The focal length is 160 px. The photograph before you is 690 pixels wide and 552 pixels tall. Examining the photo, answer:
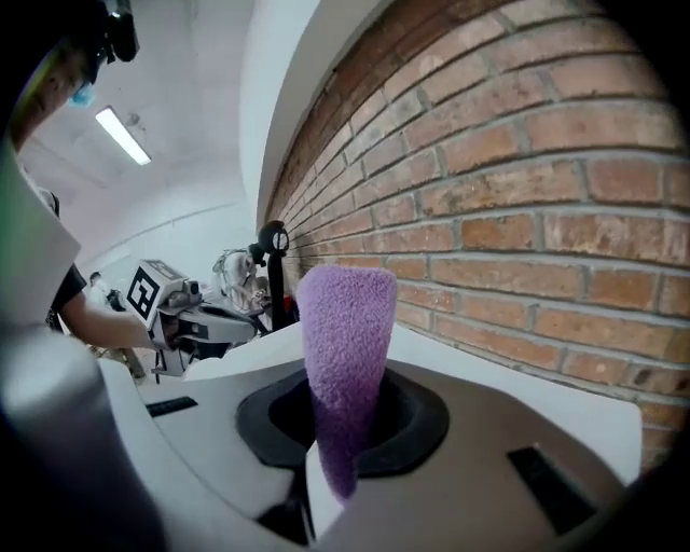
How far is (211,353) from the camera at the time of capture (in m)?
0.198

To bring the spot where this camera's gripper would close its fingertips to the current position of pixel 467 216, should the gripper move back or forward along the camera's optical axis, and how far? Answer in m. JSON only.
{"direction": "forward", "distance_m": 0.095}

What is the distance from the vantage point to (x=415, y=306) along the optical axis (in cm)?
34.5

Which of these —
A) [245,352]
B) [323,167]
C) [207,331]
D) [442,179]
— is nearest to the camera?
[207,331]

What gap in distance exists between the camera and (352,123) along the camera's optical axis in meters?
0.311

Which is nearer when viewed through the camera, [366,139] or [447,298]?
[447,298]

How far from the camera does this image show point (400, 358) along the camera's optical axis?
299mm

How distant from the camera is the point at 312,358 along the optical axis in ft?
0.203

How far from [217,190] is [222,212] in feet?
1.446

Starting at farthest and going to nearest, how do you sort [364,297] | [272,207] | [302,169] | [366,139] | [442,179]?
[272,207], [302,169], [366,139], [442,179], [364,297]

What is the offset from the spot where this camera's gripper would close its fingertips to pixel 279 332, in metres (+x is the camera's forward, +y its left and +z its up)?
(0.400, 0.218, -0.140)

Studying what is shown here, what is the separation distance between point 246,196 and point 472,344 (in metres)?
3.559

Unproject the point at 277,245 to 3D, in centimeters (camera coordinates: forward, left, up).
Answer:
(85.1, 38.1, 16.6)

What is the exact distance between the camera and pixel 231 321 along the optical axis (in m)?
0.187

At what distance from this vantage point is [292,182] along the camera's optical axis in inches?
29.90

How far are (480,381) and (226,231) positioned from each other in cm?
346.0

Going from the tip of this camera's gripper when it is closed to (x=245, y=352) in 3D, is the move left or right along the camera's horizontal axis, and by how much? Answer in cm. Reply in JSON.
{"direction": "left", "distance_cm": 30.2}

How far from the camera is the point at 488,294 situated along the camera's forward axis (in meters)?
0.205

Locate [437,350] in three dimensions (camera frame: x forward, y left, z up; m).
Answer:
(0.286, -0.182, -0.153)

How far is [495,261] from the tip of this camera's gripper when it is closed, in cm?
24.6

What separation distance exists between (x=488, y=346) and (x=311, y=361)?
318mm

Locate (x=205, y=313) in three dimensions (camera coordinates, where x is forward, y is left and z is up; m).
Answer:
(0.184, 0.200, -0.054)

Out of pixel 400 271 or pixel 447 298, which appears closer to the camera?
pixel 447 298

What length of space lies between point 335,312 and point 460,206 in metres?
0.256

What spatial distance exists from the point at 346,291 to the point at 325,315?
0.013 m

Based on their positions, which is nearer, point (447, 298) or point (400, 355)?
point (447, 298)

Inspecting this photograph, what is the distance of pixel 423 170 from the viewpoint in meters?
0.232
